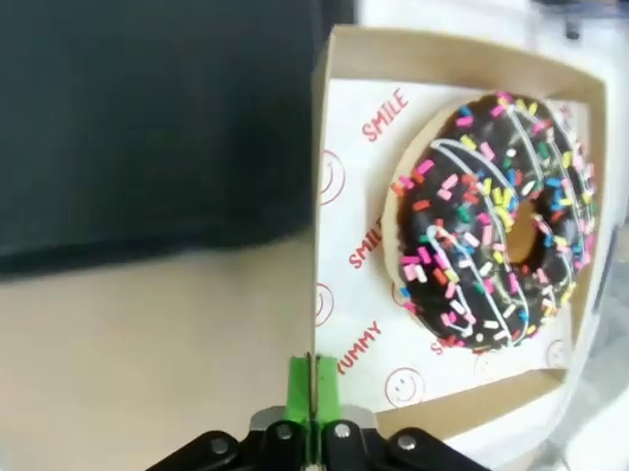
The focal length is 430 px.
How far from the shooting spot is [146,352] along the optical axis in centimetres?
24.7

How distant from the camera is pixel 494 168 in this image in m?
0.117

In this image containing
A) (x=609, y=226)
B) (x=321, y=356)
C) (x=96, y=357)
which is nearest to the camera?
(x=321, y=356)

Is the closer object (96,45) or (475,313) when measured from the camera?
(475,313)

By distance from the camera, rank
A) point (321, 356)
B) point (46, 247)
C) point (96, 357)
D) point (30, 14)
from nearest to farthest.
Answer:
point (321, 356) → point (30, 14) → point (46, 247) → point (96, 357)

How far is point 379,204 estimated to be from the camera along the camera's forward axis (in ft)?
0.447

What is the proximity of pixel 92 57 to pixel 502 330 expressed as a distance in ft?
0.734

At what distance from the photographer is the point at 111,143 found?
0.206m

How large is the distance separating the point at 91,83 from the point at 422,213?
0.180 meters

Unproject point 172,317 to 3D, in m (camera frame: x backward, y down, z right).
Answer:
(-0.247, 0.050, -0.086)

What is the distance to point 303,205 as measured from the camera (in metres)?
0.251

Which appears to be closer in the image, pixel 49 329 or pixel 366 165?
pixel 366 165

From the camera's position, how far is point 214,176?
0.231m

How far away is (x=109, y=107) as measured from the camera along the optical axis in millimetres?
200

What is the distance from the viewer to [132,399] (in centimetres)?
25.3

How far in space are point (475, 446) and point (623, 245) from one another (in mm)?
258

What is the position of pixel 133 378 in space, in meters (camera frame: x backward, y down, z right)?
(-0.249, 0.092, -0.117)

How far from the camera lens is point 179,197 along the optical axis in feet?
0.747

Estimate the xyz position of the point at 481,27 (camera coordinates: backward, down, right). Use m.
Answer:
(-0.247, -0.138, 0.112)

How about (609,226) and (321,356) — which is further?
(609,226)

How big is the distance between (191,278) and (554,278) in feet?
0.629

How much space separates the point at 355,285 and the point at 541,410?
0.430 meters

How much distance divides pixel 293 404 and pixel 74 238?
0.168 meters
